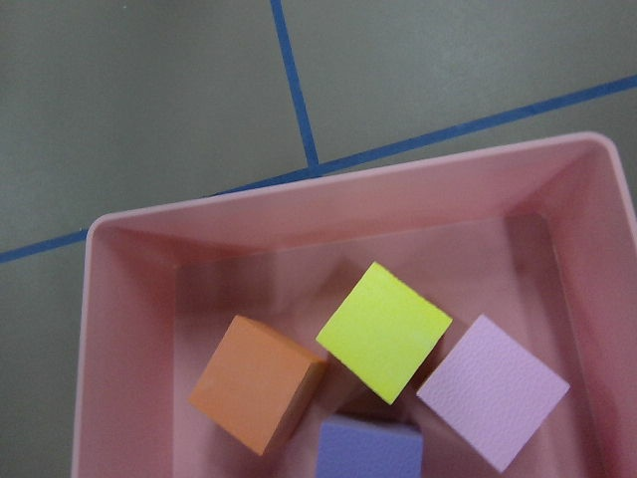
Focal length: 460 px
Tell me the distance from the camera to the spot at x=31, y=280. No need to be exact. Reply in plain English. That's 17 inches.
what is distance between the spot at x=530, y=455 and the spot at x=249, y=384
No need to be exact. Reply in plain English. That's roughly 8 inches.
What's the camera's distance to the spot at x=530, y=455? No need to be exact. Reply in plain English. 12 inches, roughly.
